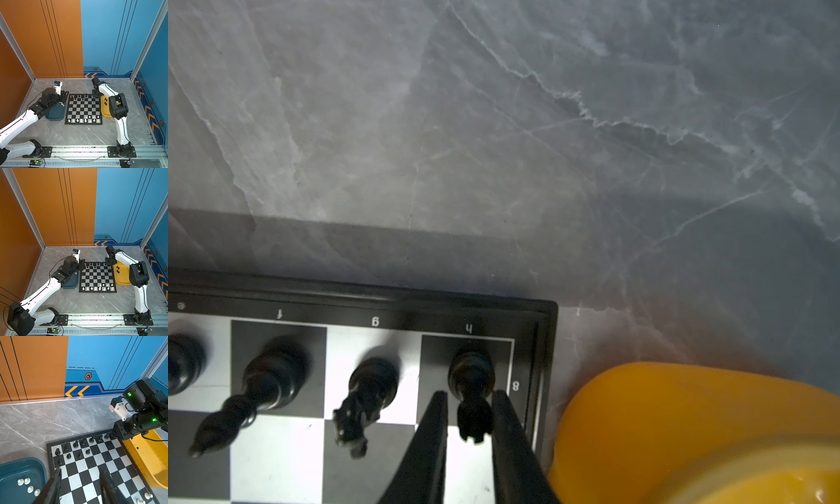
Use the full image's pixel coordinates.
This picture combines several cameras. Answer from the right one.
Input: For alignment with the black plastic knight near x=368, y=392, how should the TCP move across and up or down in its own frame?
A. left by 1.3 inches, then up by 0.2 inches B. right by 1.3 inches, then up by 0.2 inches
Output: A
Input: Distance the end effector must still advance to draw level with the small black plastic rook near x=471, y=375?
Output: 0.3 inches
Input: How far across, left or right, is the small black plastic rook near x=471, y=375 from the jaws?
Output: right by 0.1 inches
